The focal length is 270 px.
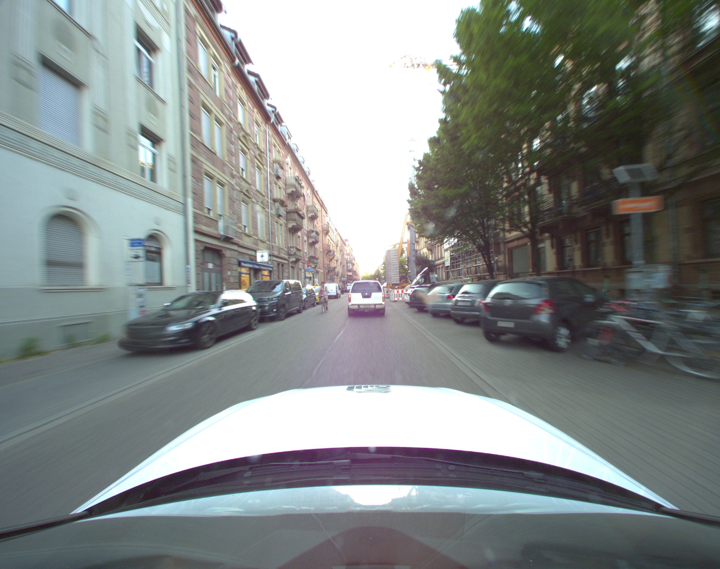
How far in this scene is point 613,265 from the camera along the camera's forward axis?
42.3ft

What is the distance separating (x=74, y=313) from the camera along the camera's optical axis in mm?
7204

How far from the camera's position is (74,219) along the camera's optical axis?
25.0ft

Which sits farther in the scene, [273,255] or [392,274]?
[392,274]

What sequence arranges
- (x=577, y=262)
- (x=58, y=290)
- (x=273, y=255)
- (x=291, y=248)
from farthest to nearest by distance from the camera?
(x=291, y=248)
(x=273, y=255)
(x=577, y=262)
(x=58, y=290)

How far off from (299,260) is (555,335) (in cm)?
2660

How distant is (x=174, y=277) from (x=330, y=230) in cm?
4629

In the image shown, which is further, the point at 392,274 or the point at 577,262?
the point at 392,274

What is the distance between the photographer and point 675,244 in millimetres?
10501

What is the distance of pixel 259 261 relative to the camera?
768 inches

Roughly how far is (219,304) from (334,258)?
158ft

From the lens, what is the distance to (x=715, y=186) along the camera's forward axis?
9.19m

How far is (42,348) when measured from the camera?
21.1 feet

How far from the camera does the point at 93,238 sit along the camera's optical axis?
797cm

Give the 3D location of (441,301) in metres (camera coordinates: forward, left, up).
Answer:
(11.20, -3.20, -0.76)

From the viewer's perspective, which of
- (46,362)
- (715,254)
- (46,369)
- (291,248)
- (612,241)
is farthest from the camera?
(291,248)

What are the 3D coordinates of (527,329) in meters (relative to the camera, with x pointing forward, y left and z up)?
(5.51, -3.31, -0.94)

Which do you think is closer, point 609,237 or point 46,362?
point 46,362

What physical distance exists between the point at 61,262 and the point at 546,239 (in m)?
23.0

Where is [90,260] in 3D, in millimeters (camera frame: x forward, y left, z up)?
(7925, 8079, 650)

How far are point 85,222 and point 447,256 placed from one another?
3563 centimetres

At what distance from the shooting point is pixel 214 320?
7.03 metres

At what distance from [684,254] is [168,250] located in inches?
793
